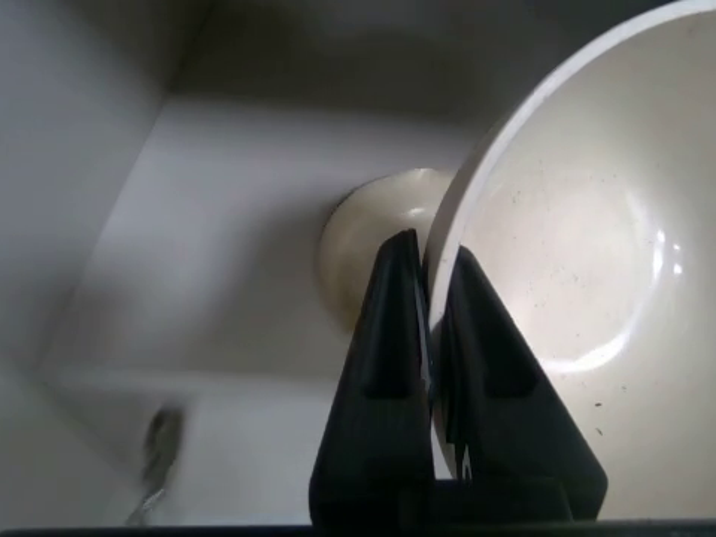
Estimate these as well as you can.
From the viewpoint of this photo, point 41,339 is 24.7 centimetres away.
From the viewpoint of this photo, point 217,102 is 37.6 centimetres away.
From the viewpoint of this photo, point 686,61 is 11.9 centimetres away.
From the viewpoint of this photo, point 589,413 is 15.5 centimetres away.
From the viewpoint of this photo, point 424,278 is 10.1 centimetres away.
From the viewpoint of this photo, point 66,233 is 26.3 centimetres away.
